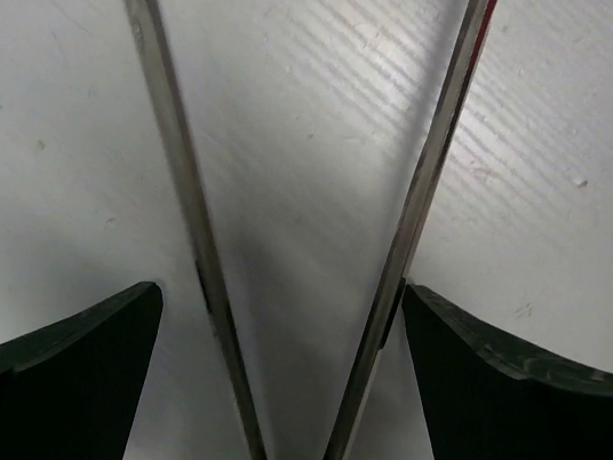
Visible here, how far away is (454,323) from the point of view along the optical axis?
10.6 centimetres

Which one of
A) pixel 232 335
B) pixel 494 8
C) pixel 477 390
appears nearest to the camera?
pixel 477 390

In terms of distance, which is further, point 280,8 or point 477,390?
point 280,8

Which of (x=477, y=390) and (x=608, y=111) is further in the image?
(x=608, y=111)

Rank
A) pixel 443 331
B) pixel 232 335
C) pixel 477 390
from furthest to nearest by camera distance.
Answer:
pixel 232 335
pixel 443 331
pixel 477 390

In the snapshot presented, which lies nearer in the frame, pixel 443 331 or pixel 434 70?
pixel 443 331

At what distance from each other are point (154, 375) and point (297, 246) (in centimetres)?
7.2

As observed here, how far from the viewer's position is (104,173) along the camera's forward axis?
0.480 ft

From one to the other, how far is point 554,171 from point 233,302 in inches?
4.40

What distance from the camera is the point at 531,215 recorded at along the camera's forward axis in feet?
0.474

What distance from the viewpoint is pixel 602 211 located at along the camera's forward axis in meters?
0.143

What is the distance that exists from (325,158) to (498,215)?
0.058 metres

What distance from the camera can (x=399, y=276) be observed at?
15.0 centimetres

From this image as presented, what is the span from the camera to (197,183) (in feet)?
0.479

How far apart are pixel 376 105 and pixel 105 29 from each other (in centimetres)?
8.7

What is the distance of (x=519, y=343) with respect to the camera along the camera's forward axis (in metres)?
0.093

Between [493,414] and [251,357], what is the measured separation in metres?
0.094

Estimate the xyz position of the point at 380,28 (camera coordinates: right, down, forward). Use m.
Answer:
(0.022, -0.060, 0.135)

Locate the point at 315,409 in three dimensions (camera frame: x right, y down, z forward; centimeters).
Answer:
(0.3, 6.5, 16.1)

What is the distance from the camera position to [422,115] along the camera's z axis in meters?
0.140

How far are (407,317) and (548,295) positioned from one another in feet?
0.159

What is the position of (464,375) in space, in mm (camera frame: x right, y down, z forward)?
(34, 31, 96)

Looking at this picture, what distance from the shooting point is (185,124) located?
143 millimetres
